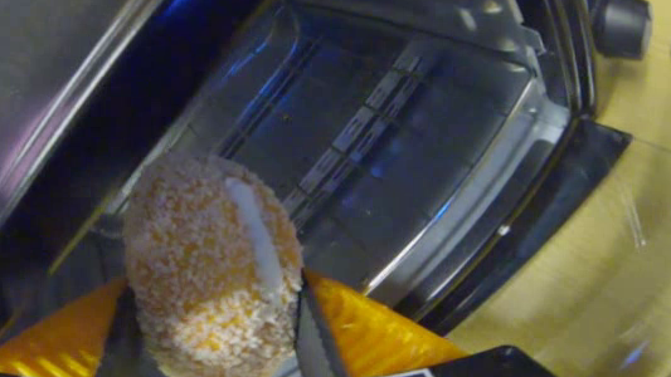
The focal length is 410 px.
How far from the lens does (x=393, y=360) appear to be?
9.3cm

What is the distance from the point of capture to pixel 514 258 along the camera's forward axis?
172 mm

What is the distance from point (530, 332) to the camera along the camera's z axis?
0.166m

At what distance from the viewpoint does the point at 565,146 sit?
16.4cm

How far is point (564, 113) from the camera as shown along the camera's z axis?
0.548 feet
